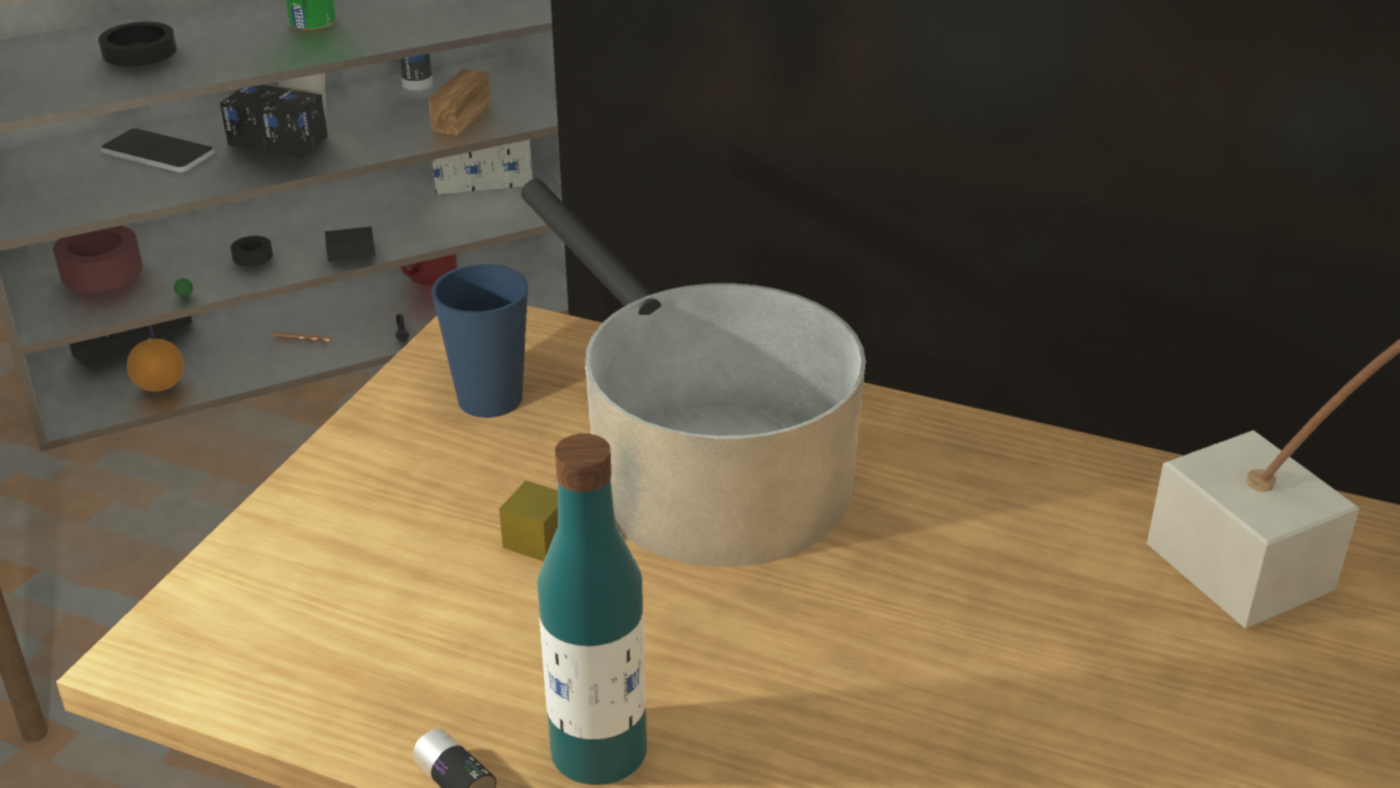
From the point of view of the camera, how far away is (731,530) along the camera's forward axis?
1115 millimetres

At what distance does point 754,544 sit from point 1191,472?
304 mm

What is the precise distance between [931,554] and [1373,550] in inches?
12.46

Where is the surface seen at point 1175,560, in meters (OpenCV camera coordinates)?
(0.334, 0.117, 1.128)

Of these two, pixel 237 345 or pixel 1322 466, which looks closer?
pixel 1322 466

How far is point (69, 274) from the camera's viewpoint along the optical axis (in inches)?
90.46

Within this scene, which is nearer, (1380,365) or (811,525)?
(1380,365)

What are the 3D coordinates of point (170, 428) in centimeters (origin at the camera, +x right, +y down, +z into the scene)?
(-76.8, 5.0, 233.0)

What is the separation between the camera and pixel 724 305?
4.061 ft

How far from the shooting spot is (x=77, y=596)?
2.035 meters

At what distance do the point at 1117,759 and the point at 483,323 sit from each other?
0.556 meters

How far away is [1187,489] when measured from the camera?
109.5cm

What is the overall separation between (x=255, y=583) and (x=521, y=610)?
190 mm

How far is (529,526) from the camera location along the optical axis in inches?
44.38

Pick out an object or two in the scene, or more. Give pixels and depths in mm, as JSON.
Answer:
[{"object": "bottle", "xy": [592, 625], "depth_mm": 897}, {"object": "pot", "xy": [718, 389], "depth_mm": 1280}]

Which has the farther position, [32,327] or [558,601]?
[32,327]

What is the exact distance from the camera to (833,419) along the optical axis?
1.098 m

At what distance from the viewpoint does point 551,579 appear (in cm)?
89.7
